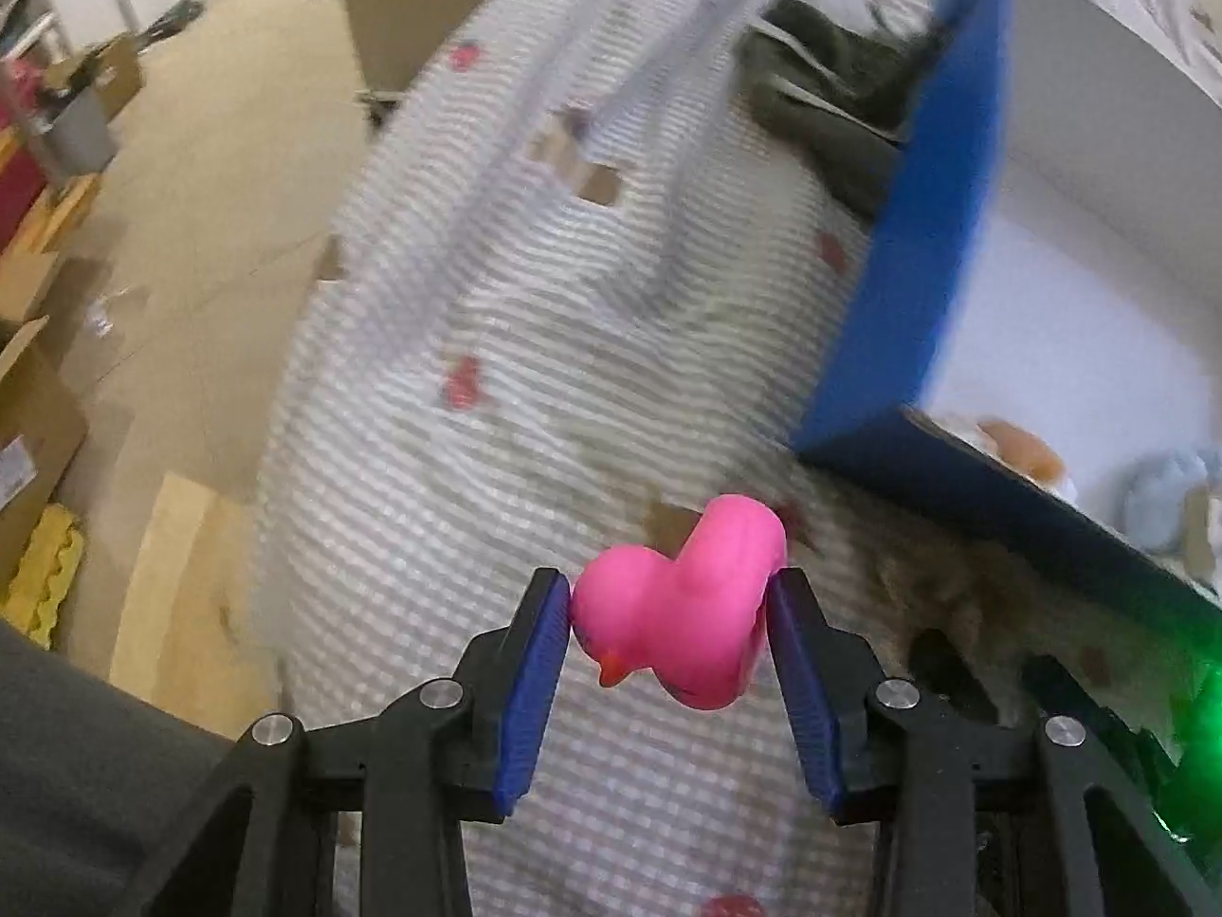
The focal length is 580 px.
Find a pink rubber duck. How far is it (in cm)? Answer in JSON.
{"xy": [686, 620], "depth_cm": 10.4}
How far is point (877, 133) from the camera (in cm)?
29.3
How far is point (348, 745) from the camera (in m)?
0.066
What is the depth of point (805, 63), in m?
0.310
